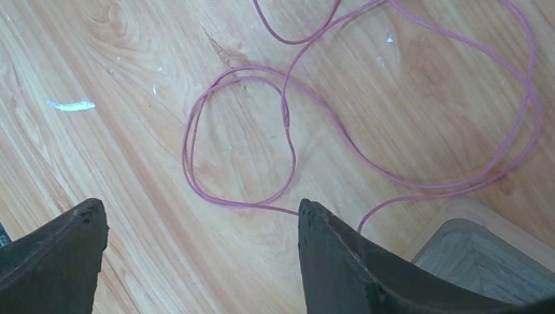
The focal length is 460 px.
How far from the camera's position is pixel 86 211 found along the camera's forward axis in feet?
0.403

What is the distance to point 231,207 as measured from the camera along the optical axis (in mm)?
214

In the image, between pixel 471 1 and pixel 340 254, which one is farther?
pixel 471 1

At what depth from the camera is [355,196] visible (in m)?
0.192

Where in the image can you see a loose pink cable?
(521, 84)

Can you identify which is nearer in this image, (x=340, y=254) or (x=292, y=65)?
(x=340, y=254)

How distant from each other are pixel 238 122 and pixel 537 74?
109 millimetres

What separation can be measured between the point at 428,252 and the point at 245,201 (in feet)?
0.269

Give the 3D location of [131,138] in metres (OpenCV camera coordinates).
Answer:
(-0.073, -0.010, 0.225)

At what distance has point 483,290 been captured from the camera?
15.9 cm

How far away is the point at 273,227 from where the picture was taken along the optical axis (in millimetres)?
209

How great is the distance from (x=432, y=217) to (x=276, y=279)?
7.5 centimetres

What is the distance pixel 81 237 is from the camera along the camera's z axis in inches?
4.58

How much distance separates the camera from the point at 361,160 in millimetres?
188

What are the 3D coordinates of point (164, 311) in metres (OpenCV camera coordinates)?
(-0.063, 0.085, 0.248)

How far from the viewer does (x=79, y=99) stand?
231 mm

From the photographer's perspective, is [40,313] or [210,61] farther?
[210,61]

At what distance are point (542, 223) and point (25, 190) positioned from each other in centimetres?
26.2
